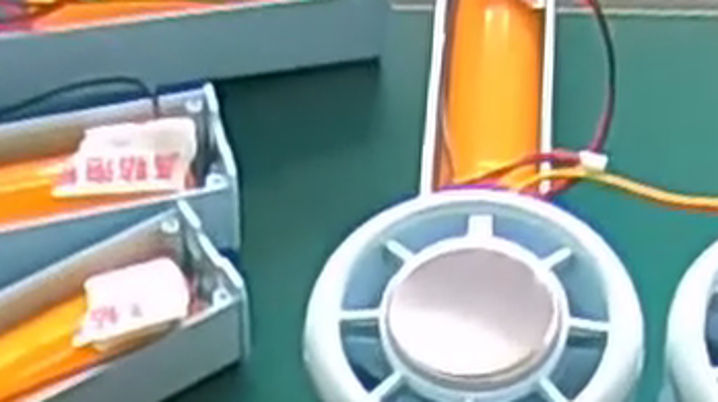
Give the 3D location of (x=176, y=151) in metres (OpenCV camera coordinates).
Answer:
(-0.037, -0.010, 0.330)

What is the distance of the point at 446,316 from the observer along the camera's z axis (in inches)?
10.77

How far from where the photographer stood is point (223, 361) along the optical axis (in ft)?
1.090

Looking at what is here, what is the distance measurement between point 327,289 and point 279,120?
10.0 cm

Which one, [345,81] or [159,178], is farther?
[345,81]

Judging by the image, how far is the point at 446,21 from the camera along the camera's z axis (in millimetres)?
345

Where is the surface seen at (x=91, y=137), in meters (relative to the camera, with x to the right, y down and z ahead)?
(-0.054, -0.013, 0.329)

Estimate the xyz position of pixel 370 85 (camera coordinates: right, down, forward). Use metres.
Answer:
(0.003, -0.027, 0.376)

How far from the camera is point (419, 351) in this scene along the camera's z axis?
271mm

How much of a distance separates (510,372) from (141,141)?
0.102 m

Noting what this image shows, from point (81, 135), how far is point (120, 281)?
33 millimetres

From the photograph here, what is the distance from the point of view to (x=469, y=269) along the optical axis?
0.910 ft

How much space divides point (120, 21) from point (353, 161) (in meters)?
0.064

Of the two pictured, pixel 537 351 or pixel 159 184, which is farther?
pixel 159 184

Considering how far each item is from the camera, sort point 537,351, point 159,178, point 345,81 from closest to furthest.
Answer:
point 537,351 → point 159,178 → point 345,81

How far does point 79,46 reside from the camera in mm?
345

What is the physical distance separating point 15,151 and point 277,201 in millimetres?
70

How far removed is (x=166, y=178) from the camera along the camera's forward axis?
12.96 inches

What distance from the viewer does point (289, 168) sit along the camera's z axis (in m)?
0.375

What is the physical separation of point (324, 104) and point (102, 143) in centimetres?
6.5

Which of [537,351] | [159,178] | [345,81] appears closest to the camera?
[537,351]

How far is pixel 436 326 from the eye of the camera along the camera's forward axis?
10.74 inches
